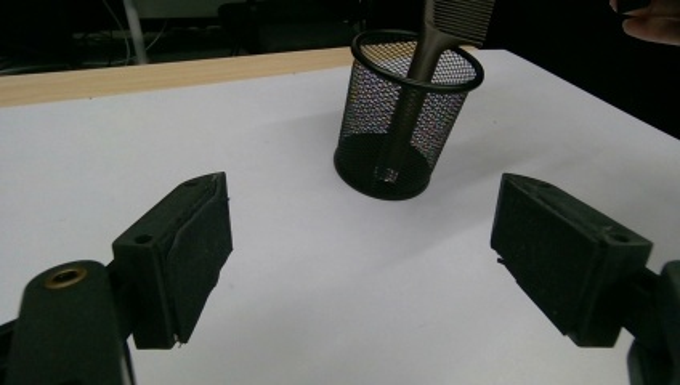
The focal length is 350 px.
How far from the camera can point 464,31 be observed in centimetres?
24.8

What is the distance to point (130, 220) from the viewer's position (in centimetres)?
21.9

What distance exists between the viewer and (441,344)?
7.60 inches

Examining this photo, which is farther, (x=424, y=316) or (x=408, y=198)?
(x=408, y=198)

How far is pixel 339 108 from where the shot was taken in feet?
1.177

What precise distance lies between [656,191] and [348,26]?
1.024m

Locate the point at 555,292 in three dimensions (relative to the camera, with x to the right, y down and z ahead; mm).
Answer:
(50, 23, 80)

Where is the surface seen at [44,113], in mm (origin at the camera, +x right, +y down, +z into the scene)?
(-239, -64, 279)

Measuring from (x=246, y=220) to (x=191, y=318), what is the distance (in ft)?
0.521

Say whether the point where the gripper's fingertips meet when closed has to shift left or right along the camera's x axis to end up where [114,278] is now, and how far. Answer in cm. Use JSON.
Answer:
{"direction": "left", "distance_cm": 5.4}

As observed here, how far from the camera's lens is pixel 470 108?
40.6 centimetres

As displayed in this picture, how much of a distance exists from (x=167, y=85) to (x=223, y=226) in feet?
1.113

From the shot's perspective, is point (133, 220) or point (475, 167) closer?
point (133, 220)

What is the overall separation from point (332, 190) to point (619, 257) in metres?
0.211

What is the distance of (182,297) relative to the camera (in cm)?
7.4

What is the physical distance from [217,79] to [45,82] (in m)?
0.163

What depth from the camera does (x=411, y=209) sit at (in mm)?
267

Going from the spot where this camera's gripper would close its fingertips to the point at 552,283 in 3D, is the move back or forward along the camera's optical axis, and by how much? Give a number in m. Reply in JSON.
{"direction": "back", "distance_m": 0.031}

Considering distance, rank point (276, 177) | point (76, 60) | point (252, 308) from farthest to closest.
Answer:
point (76, 60)
point (276, 177)
point (252, 308)

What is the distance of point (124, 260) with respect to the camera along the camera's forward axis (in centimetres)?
6.7

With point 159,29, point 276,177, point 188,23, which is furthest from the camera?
point 188,23

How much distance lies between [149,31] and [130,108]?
5.403ft

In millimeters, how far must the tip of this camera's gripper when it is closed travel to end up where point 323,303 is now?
108

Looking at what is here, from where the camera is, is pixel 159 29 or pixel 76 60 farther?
pixel 159 29

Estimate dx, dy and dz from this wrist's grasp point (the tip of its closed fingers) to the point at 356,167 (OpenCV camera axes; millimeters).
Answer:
(3, -21, 152)

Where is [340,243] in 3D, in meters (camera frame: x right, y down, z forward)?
(0.000, 0.033, 0.233)

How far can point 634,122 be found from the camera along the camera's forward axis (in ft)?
1.488
